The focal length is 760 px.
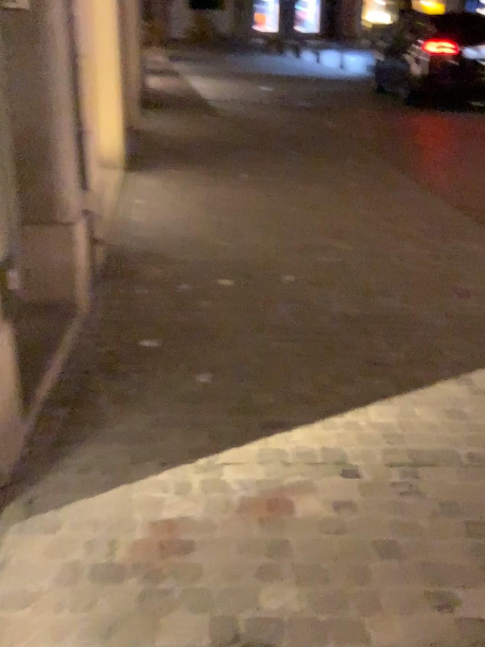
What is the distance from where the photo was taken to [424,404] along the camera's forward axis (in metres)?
2.96

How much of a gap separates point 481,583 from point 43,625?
1125mm

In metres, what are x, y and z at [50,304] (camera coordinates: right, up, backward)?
(-0.90, 0.09, -3.62)

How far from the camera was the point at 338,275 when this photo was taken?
14.7ft

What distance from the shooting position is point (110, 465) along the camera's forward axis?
2479 millimetres

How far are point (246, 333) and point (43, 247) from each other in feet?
3.34

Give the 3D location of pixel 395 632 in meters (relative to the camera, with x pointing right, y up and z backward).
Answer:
(0.37, -0.74, -1.80)

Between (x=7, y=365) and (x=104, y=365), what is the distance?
0.77 metres

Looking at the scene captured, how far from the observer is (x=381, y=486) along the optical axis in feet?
7.88

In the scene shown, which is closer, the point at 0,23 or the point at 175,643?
the point at 175,643

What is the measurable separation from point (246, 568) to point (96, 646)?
0.45 m

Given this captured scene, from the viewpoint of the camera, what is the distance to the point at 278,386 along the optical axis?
121 inches

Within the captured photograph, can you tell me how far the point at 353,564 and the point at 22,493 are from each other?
1014mm

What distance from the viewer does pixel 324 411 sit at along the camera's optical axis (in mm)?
2877

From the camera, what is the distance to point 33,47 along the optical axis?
3270mm

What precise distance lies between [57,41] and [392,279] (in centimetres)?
224

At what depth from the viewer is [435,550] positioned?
211cm

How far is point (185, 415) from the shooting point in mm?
2816

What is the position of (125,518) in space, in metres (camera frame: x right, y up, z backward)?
(-0.34, -0.57, -2.21)
